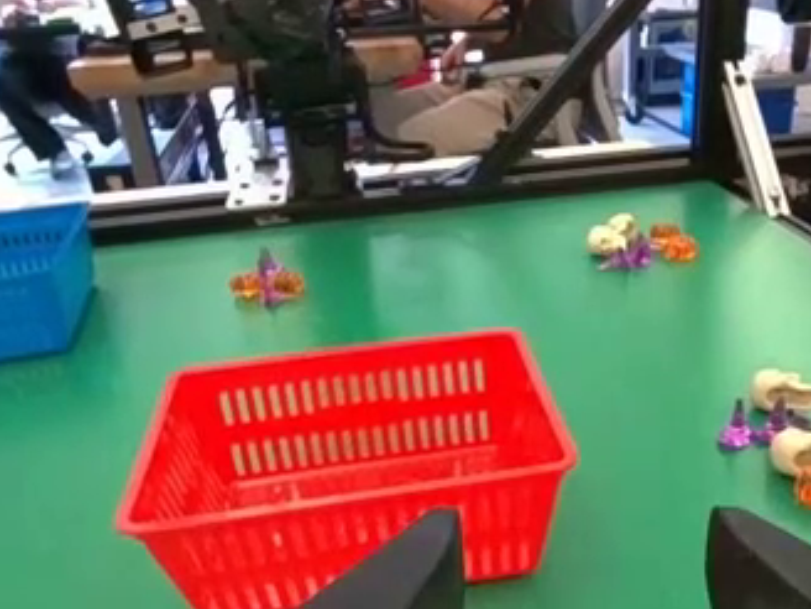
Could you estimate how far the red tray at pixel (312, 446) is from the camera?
383 mm
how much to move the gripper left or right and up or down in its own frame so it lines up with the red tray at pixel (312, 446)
left by 105 mm, down by 93 mm
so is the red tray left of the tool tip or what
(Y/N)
Y
